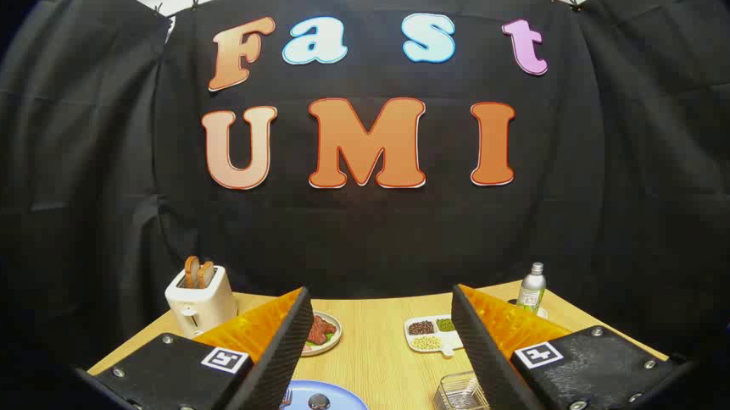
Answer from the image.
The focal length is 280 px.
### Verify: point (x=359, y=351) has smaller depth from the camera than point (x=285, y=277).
yes

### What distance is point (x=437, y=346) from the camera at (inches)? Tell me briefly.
20.1 in or so.

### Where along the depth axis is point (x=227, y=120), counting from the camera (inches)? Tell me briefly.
Depth: 31.9 in.

